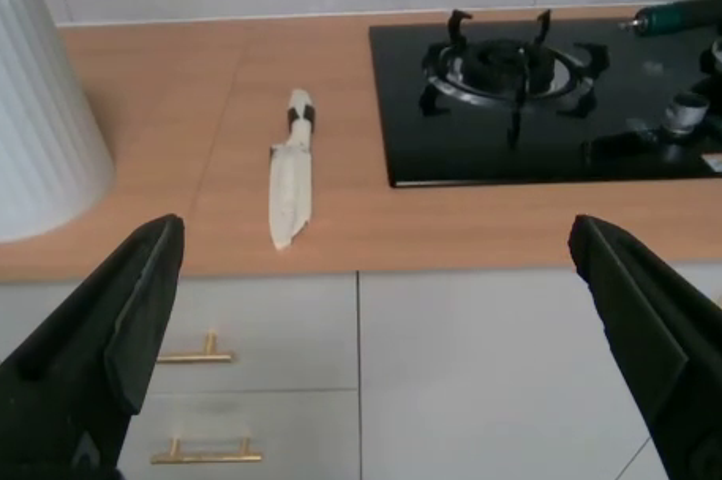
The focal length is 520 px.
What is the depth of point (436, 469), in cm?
79.4
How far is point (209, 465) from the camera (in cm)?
75.0
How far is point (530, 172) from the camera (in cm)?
50.4
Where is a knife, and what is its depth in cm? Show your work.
Position in the image: (291, 188)
Opposite edges: (271, 169), (310, 170)
Size in the image = sqrt((310 - 271)^2 + (170 - 169)^2) = 39 px
Actual size ≈ 3.9 cm
Depth = focal length * actual size / size in the image = 520 * 3.9 / 39 = 52.0 cm
